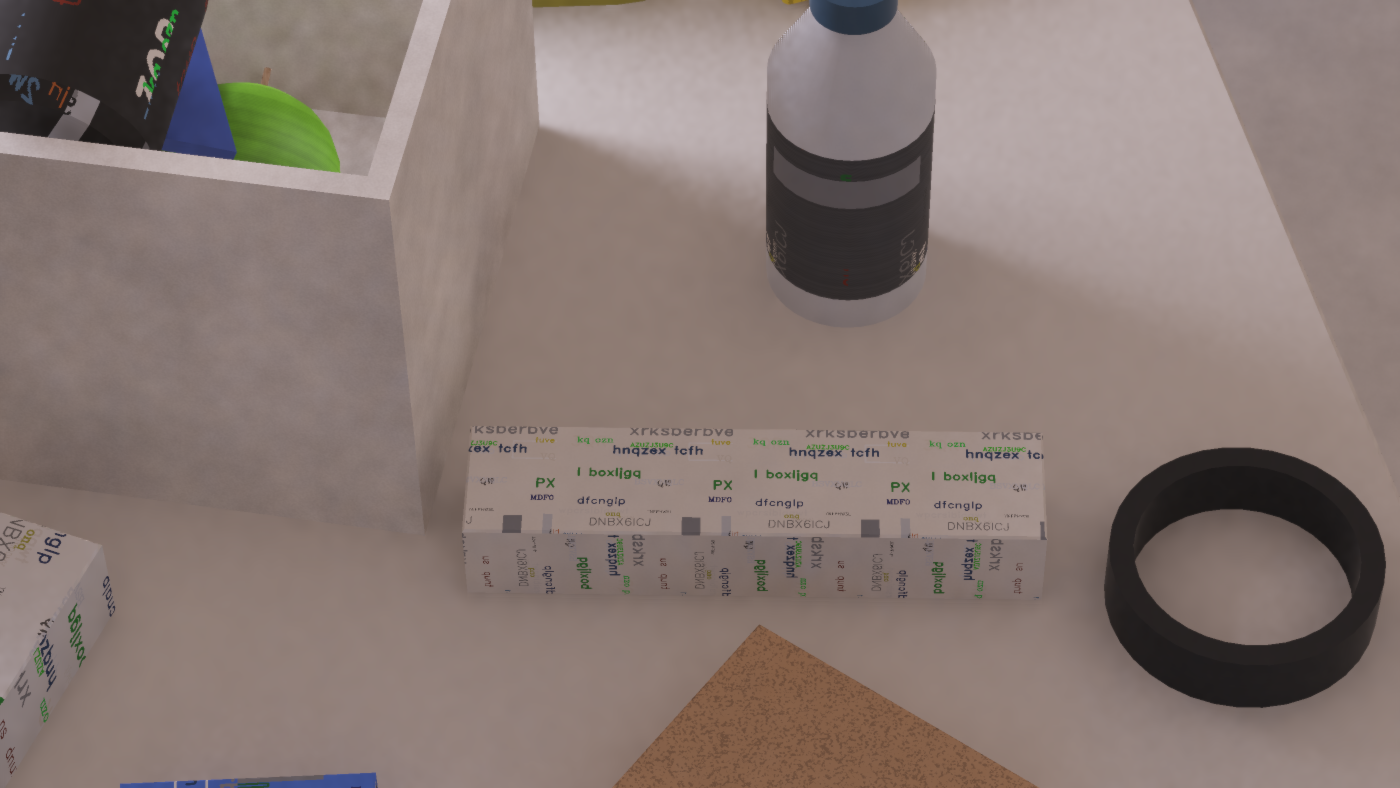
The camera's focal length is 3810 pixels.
> What is the depth value of the spot at pixel x=630, y=452? I need it in cm.
129 centimetres.
> Depth to the spot at pixel x=357, y=155, please. I need it in cm.
143 centimetres.
> what's the real distance the spot at pixel x=562, y=387 to the spot at pixel x=623, y=773
I need it in cm.
17 centimetres.
> Is distance camera to the spot at pixel x=268, y=238 smaller than 200 centimetres? (yes/no)
Yes.
> How far into the scene is the spot at pixel x=516, y=585, counting from the camera? I need it in cm.
130 centimetres.
> Need depth of the spot at pixel x=623, y=773 from the camera. I need it in cm.
125 centimetres.
> What distance is the spot at pixel x=562, y=387 from the camera at? I need it in cm.
136 centimetres.
> What's the depth to the spot at pixel x=133, y=229? I need it in cm.
122 centimetres.
